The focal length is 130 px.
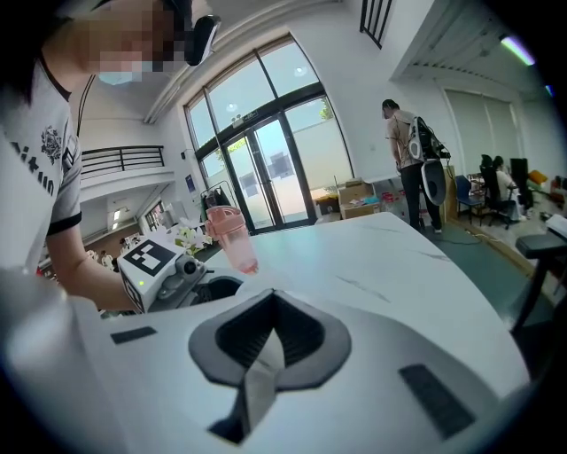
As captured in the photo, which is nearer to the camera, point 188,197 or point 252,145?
point 252,145

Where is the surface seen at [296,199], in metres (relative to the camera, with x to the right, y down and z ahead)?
(0.417, -0.583, 2.733)

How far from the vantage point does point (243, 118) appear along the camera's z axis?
7.708 feet

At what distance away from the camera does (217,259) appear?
0.499m

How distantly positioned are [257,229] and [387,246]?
3142mm

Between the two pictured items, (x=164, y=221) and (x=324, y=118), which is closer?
(x=324, y=118)

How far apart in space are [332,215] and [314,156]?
3.794 feet

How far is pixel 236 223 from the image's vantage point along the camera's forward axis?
308mm

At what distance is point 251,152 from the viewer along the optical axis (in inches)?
104.70

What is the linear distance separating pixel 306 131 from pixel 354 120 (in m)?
0.898

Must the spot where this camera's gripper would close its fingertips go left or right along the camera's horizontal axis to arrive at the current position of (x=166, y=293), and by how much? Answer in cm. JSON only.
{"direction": "left", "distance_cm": 11.9}

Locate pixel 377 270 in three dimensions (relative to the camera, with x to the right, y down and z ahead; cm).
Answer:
(18.9, 8.1, 20.9)

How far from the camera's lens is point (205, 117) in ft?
8.601

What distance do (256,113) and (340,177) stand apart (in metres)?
2.125

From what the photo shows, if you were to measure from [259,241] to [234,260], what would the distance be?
0.246 m

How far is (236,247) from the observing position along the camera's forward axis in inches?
12.49

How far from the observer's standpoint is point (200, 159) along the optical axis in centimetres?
305.4

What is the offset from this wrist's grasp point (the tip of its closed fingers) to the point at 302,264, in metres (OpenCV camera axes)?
(0.072, 0.039, 0.213)

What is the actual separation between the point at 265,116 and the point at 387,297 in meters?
3.153

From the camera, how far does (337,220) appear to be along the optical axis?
1.807 metres

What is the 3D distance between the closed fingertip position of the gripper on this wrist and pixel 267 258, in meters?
0.303

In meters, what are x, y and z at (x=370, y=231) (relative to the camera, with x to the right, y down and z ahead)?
(0.267, 0.013, 0.333)

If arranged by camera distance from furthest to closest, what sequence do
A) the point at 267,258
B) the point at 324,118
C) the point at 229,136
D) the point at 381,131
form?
the point at 229,136 > the point at 324,118 > the point at 381,131 > the point at 267,258

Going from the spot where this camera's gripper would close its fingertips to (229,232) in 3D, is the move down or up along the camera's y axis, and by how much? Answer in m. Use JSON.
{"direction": "up", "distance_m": 0.040}

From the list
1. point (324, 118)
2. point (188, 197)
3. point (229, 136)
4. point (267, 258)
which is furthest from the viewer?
point (188, 197)

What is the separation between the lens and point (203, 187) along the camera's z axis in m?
3.219
